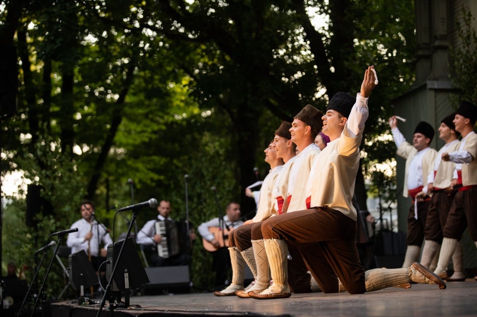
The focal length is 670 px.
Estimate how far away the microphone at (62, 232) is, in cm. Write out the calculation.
Edges: (50, 235), (78, 229)
Actual span parallel to the image plane ≈ 30.3 cm
Apparent span = sqrt((78 - 50)^2 + (235 - 229)^2) = 29 px
Depth = focal length * actual span / apparent span = 670 * 30.3 / 29 = 700.0 cm
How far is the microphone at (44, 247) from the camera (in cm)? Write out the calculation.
Edges: (34, 254), (55, 241)
Actual span parallel to the image plane ≈ 31.9 cm
Apparent span = sqrt((55 - 34)^2 + (254 - 241)^2) = 25 px
Depth = focal length * actual span / apparent span = 670 * 31.9 / 25 = 854.9 cm
